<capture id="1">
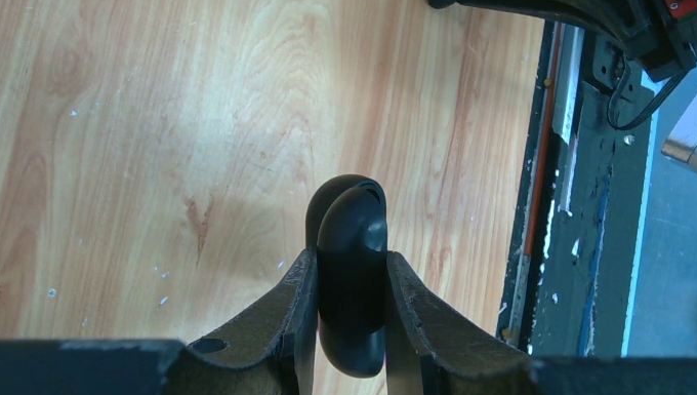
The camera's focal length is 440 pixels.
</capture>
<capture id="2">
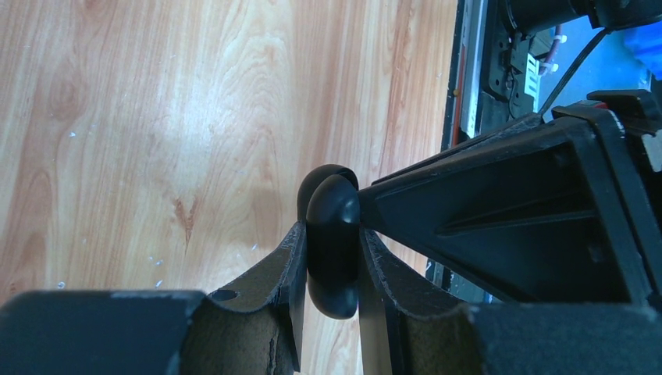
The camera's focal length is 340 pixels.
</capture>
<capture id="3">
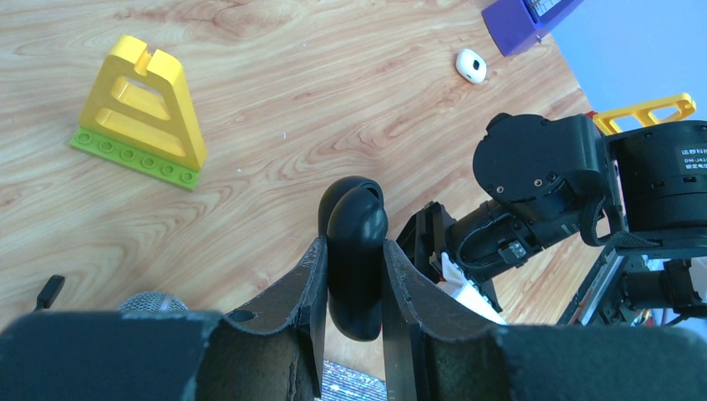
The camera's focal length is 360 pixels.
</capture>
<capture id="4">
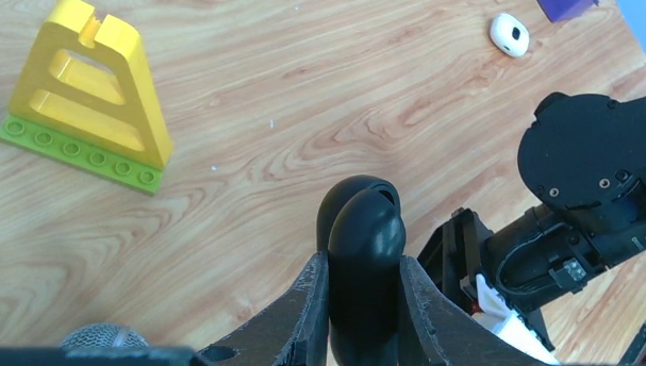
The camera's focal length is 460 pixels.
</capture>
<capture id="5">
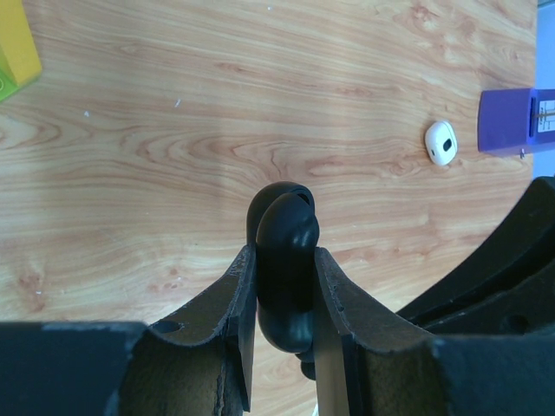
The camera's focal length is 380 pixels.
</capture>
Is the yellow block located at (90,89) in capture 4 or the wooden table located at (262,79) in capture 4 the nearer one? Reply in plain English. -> The nearer one is the yellow block.
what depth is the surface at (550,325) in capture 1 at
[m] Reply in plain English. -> 0.321 m, roughly.
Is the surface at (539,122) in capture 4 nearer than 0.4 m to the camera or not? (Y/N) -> Y.
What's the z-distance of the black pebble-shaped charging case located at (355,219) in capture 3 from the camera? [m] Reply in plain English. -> About 0.131 m.
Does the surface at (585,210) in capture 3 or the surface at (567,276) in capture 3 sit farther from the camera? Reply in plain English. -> The surface at (567,276) in capture 3 is further away.
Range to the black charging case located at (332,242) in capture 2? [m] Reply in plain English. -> Looks like 0.132 m.
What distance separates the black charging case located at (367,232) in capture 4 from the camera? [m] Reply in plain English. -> Its depth is about 0.129 m.
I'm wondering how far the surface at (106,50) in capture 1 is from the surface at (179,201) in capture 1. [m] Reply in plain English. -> Best guess: 0.066 m.
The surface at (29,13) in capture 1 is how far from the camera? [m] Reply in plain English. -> Roughly 0.165 m.
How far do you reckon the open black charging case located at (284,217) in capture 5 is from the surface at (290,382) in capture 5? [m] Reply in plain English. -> That's roughly 0.286 m.
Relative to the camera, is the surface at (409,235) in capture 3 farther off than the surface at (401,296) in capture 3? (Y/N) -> Y.
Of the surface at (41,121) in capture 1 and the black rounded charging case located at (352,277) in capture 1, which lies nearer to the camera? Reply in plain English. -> Pretty sure it's the black rounded charging case located at (352,277) in capture 1.
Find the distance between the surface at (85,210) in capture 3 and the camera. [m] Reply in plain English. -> Close to 0.281 m.
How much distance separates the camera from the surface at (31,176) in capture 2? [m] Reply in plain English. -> The depth is 0.146 m.
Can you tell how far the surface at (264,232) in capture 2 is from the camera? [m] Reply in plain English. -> It's about 0.209 m away.
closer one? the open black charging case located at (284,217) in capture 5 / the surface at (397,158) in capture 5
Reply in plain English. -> The open black charging case located at (284,217) in capture 5 is closest.
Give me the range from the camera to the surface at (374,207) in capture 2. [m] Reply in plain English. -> I'd estimate 0.134 m.
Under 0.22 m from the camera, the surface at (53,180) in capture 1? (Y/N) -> Y.
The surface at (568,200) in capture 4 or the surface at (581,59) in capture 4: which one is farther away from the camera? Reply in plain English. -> Probably the surface at (581,59) in capture 4.
